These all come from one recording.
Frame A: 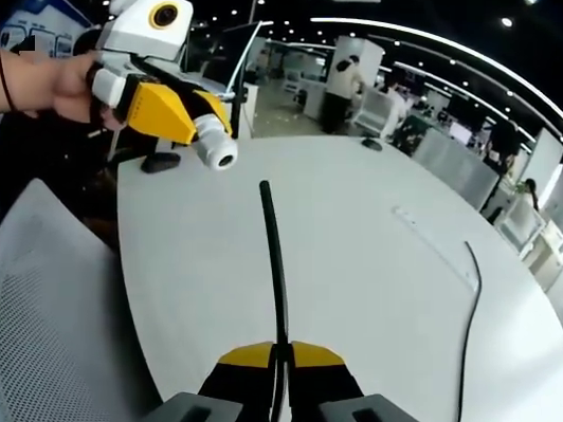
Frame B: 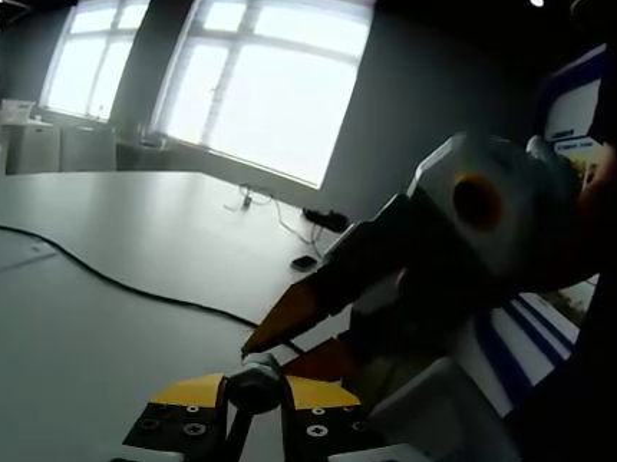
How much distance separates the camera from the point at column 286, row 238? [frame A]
Around 37 centimeters.
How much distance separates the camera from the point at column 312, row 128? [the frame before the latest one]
I'd estimate 346 centimeters.
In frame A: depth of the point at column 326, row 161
I'd say 67 centimeters.
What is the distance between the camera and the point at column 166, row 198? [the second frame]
110 centimeters, roughly.
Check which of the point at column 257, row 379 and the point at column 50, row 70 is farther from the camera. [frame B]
That would be the point at column 50, row 70.
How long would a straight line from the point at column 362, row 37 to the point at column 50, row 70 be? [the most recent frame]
Around 439 centimeters, point to point.
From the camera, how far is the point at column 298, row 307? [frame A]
It's about 27 centimeters away.
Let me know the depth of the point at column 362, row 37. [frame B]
It's roughly 223 centimeters from the lens.
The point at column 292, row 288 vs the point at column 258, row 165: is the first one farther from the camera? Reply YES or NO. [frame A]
NO
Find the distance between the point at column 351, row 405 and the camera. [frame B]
Its depth is about 9 centimeters.
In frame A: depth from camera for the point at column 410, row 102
Estimated at 274 centimeters.
